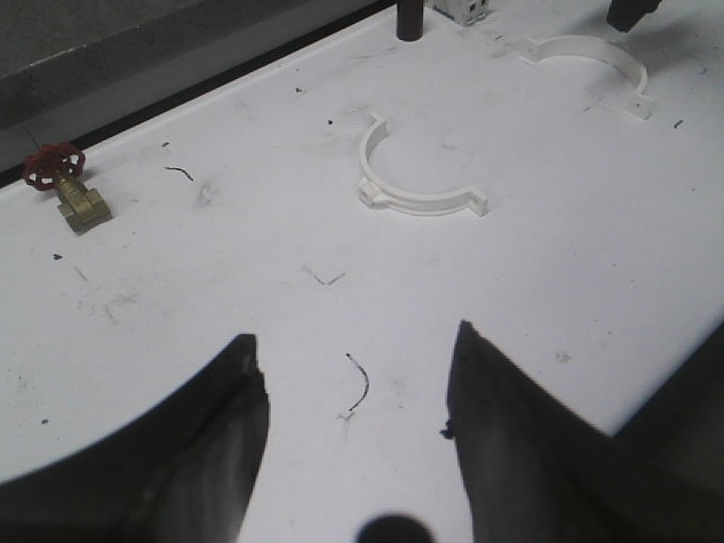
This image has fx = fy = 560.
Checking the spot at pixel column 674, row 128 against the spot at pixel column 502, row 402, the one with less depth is the spot at pixel column 502, row 402.
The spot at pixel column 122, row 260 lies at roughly 45 centimetres from the camera.
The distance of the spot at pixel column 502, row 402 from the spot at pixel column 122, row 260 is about 42 centimetres.
